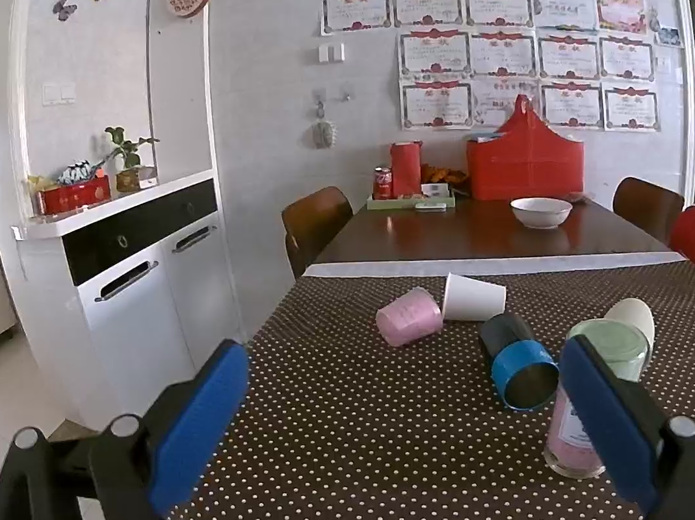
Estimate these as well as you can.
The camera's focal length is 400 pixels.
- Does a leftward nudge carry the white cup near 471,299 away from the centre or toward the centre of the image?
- toward the centre
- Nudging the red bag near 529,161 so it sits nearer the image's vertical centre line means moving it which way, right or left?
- left
